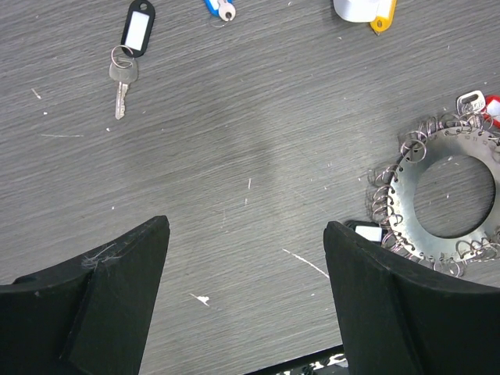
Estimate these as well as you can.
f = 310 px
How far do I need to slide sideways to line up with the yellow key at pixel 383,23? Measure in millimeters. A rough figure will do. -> For the yellow key at pixel 383,23: 119 millimetres to the right.
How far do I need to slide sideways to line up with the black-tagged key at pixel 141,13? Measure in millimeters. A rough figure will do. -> For the black-tagged key at pixel 141,13: 90 millimetres to the left.
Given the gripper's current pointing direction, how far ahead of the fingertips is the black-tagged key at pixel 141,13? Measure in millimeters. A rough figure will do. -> 195 millimetres ahead.
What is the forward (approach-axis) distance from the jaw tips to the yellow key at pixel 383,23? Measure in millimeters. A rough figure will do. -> Roughly 202 millimetres ahead of the tips.
